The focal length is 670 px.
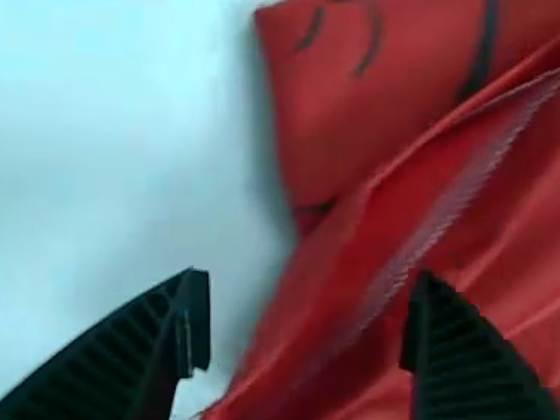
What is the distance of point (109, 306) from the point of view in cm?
20.2

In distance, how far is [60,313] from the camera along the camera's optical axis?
203 millimetres

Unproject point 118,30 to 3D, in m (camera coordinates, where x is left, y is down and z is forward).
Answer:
(0.044, -0.049, 0.180)

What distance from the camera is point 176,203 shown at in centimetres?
19.3

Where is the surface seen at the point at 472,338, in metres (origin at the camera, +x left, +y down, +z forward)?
(-0.030, 0.020, 0.109)

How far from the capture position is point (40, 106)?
0.610 feet

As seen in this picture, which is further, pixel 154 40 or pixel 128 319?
pixel 154 40

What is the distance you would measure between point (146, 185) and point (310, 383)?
71 millimetres

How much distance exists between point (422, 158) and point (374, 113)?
1.6cm

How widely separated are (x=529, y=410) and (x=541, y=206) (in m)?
0.079

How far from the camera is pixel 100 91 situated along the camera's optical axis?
0.185m

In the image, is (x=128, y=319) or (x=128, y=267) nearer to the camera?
(x=128, y=319)

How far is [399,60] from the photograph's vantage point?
0.167 m

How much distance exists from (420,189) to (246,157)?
0.165ft

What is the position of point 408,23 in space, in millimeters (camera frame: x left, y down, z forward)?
(-31, -46, 166)

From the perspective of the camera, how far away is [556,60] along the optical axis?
0.162 m

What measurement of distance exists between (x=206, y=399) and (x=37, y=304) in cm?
6.0

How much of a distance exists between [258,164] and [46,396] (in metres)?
0.106

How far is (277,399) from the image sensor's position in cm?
18.0

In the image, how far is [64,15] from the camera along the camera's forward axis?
17.9 centimetres

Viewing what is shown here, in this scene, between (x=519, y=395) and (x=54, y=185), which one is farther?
(x=54, y=185)
